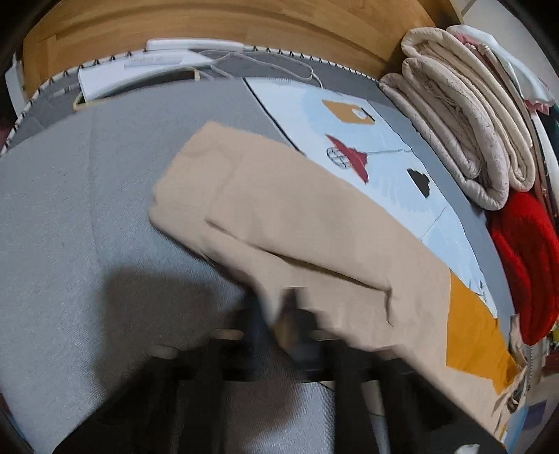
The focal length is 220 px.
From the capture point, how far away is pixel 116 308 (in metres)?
0.100

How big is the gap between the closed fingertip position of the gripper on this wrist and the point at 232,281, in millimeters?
30

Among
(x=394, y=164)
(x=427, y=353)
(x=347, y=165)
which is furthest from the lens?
(x=394, y=164)

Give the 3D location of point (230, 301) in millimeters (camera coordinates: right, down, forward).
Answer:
(-30, 40, 130)

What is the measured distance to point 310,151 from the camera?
0.231m

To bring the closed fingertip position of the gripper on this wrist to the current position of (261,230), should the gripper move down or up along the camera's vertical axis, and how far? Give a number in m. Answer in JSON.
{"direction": "up", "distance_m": 0.039}

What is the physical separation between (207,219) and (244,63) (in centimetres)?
36.1

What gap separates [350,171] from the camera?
0.808ft

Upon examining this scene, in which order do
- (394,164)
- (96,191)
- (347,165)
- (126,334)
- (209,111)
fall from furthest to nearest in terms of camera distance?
(394,164)
(347,165)
(209,111)
(96,191)
(126,334)

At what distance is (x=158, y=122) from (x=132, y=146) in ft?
0.132

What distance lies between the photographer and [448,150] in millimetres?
446

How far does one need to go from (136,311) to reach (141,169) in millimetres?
110

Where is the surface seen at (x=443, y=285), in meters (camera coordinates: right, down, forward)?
(0.211, 0.061, 0.211)

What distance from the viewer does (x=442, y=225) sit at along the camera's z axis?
11.56 inches

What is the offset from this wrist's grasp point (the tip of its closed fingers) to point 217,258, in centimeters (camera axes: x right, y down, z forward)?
(-3.8, -2.1, 0.1)

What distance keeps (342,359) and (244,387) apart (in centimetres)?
7.6

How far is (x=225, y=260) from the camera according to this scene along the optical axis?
0.429 ft

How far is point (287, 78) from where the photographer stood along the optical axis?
0.324 meters

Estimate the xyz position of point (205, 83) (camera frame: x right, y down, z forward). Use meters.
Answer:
(-0.096, -0.204, 0.221)

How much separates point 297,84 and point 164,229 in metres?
0.337

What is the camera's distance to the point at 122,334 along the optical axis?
95mm

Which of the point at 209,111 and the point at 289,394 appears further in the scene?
the point at 209,111

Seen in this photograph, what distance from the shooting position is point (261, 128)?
215 millimetres

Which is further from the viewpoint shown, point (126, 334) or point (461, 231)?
point (461, 231)

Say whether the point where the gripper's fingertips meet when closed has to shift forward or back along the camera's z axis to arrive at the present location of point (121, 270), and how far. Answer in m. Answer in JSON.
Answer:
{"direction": "back", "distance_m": 0.020}

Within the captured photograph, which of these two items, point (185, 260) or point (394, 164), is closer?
point (185, 260)

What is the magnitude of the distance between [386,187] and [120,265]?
12.19 inches
